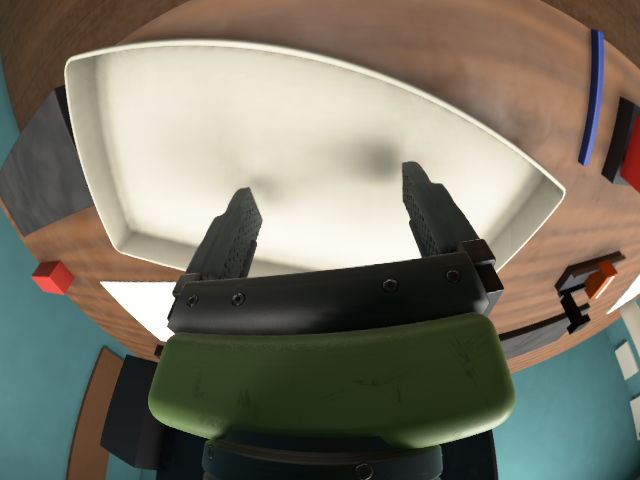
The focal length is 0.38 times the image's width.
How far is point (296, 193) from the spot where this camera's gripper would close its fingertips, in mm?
31

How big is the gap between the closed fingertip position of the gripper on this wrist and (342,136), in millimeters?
36

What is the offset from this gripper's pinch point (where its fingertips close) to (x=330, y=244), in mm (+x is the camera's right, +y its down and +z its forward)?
(5, 34, 59)

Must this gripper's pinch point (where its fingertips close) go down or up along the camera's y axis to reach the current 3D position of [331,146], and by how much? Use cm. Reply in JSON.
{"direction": "up", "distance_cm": 2.9}

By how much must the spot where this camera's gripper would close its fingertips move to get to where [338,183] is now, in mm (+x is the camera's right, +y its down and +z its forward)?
(8, -9, 15)

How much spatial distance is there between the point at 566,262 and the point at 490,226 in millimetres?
233

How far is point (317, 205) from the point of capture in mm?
180

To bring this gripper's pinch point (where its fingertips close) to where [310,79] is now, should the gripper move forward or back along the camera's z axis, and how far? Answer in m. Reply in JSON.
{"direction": "back", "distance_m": 0.036}

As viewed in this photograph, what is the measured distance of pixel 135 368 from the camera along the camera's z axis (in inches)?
21.81

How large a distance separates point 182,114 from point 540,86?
0.871 ft

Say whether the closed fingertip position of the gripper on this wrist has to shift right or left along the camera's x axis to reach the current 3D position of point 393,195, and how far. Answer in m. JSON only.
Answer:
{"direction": "right", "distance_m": 0.049}

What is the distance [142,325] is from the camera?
38.7cm

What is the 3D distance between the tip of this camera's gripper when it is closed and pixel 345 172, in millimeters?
21

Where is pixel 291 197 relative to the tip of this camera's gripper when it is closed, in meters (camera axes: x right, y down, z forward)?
(-0.025, -0.001, 0.025)

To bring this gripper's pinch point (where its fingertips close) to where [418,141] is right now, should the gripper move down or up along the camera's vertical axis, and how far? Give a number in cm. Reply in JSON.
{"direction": "up", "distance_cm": 3.3}

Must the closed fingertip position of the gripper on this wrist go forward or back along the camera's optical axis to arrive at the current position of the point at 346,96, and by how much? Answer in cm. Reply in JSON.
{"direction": "back", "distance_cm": 2.9}

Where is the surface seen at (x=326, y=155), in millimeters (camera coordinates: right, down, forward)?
(4, -54, 150)

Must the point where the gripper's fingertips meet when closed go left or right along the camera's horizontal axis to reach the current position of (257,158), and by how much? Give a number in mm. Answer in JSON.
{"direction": "left", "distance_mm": 46}

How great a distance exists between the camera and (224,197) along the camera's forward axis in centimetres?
17.5

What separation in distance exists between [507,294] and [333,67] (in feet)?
1.20
